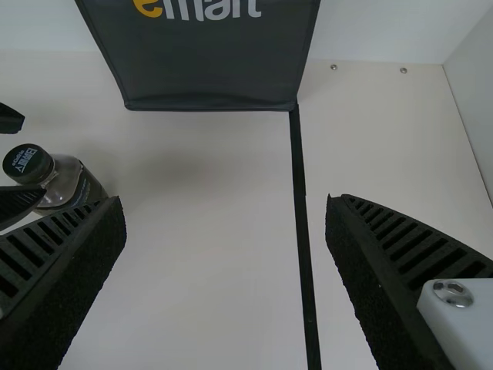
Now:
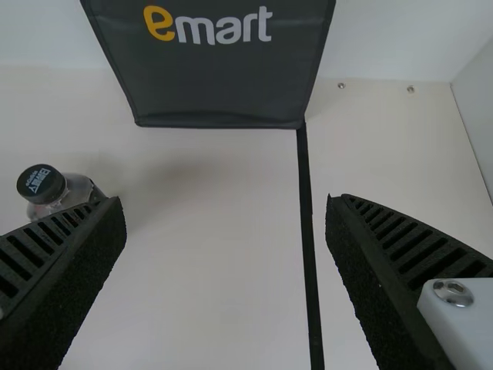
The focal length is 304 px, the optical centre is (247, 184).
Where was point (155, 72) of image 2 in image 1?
[143, 51]
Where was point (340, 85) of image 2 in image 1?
[332, 66]
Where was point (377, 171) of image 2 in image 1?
[369, 152]
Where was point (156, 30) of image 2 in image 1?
[143, 6]
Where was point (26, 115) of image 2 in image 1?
[12, 99]
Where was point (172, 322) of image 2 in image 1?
[166, 304]
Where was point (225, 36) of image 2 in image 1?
[214, 12]
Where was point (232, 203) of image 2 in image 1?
[224, 185]
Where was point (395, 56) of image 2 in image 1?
[388, 36]
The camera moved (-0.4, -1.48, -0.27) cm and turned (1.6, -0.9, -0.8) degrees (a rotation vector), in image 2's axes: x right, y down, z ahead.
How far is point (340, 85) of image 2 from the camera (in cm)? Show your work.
Same point in image 1: (332, 66)
Lens distortion: small
With the camera's turn undone = (332, 66) rotated by (-1.6, 0.9, 0.8) degrees = (338, 76)
Parallax in y = 76 - 85 = -9 px, too small to triangulate
Estimated depth ~ 59.7 cm
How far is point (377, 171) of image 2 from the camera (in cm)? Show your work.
Same point in image 1: (369, 152)
Lens distortion: small
With the camera's turn undone = (369, 152) rotated by (-1.6, 0.9, 0.8) degrees = (375, 162)
Parallax in y = 162 - 171 = -9 px, too small to triangulate
Estimated depth ~ 51.2 cm
